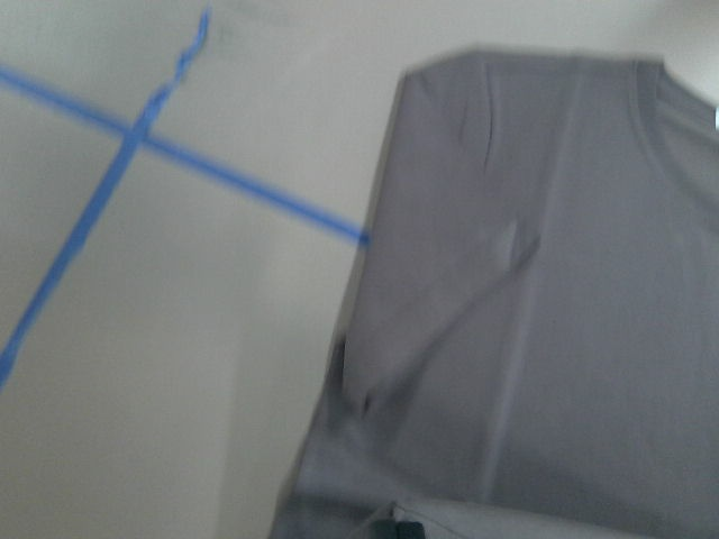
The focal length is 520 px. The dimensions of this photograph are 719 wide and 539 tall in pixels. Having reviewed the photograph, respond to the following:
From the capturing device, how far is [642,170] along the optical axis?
39.3 centimetres

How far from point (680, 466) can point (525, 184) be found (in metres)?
0.21

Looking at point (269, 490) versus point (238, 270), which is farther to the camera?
point (238, 270)

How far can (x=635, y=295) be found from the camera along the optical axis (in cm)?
36.4

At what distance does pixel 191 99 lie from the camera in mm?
338

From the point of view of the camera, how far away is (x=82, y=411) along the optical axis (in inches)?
11.13

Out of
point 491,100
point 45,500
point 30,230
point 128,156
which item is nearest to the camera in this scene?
point 45,500

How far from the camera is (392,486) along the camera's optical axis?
30.3 centimetres

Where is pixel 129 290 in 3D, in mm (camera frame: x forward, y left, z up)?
(303, 133, -10)

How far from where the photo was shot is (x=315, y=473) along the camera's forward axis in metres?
0.30

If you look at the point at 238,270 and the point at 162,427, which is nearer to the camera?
the point at 162,427

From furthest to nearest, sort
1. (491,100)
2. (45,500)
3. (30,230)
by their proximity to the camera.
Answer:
(491,100), (30,230), (45,500)

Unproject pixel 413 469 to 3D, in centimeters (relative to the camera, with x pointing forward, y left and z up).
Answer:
(30.8, -3.2, -11.6)

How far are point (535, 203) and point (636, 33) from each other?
18.9cm

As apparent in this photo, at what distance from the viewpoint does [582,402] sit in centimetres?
33.7

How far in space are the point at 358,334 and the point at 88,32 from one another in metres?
0.26

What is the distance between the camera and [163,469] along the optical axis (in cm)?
28.3

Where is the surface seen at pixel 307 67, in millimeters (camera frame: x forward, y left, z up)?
(359, 36, 141)

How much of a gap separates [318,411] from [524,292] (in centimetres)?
15.6

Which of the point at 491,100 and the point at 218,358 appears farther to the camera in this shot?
the point at 491,100

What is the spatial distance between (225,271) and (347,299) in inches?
3.01

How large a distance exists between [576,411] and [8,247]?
356 mm

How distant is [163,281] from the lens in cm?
30.7
